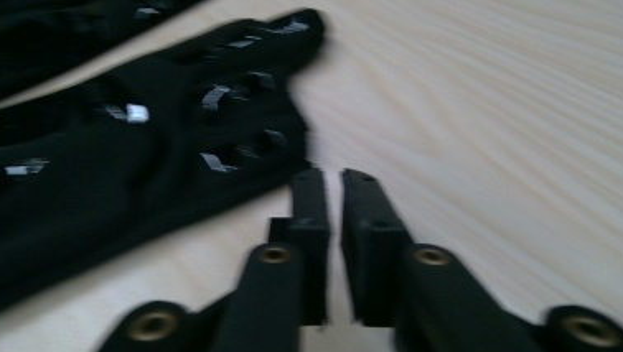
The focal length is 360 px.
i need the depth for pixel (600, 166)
14.9 centimeters
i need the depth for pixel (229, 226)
13.7 centimeters
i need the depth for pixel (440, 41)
18.5 centimeters
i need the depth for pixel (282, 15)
18.2 centimeters
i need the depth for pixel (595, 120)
16.0 centimeters
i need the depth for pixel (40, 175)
13.2 centimeters
